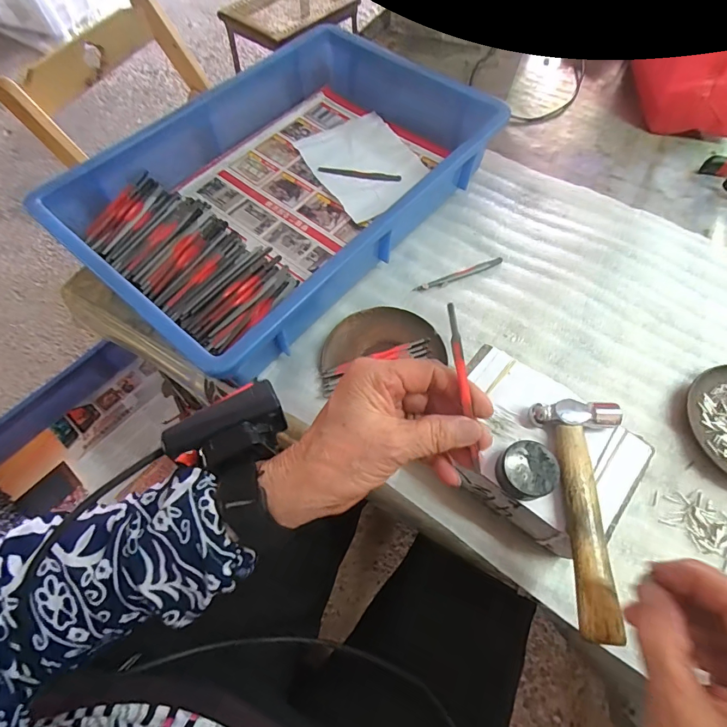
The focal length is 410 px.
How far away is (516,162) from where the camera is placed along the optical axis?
0.523 metres

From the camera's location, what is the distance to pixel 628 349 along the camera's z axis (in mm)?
404

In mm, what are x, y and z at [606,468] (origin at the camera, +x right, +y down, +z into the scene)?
(175, 75, 298)

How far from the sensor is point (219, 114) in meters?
0.477

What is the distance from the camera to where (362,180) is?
504mm

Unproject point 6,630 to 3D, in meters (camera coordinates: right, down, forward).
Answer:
(-0.179, 0.134, 0.209)

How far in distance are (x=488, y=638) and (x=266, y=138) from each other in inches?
23.90

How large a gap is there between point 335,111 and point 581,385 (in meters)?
0.470

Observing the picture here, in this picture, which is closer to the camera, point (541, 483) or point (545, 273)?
point (541, 483)

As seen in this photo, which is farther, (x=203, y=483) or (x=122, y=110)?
(x=122, y=110)

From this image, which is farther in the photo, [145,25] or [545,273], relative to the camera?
[145,25]

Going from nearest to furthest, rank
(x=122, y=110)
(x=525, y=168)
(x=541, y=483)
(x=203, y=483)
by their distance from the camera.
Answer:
(x=203, y=483) → (x=541, y=483) → (x=525, y=168) → (x=122, y=110)

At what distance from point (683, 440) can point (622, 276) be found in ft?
0.573

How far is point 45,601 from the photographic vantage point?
21.6cm

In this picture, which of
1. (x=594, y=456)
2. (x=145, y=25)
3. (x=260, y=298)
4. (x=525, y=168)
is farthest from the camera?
(x=145, y=25)

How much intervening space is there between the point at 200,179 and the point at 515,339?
406mm

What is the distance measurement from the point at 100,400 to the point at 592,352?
70.7 centimetres

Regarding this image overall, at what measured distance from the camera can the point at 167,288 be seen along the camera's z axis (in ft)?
1.318

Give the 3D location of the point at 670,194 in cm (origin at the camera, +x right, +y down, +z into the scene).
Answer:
(37.2, -20.4, 50.3)

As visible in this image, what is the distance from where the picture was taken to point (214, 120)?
18.66 inches

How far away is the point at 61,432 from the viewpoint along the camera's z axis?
0.643 meters

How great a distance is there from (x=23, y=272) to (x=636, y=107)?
1.338m

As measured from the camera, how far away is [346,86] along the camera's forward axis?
56.1cm
